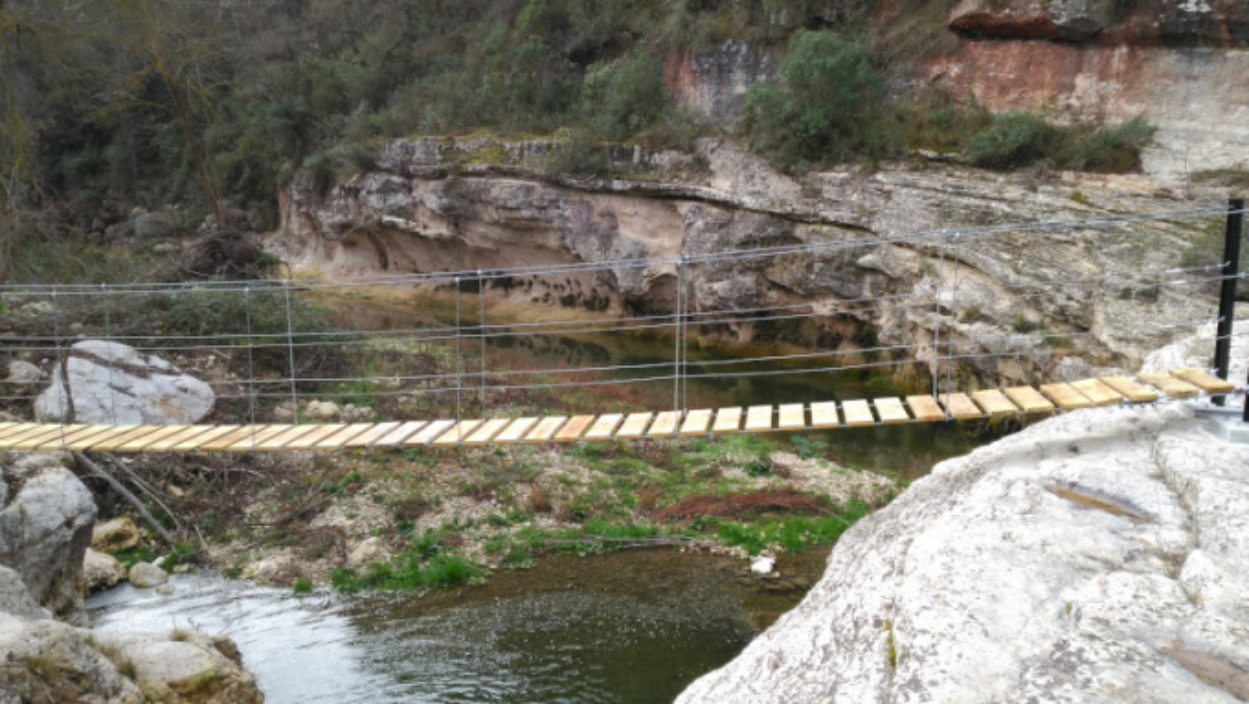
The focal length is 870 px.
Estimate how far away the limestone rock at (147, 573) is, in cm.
749.2
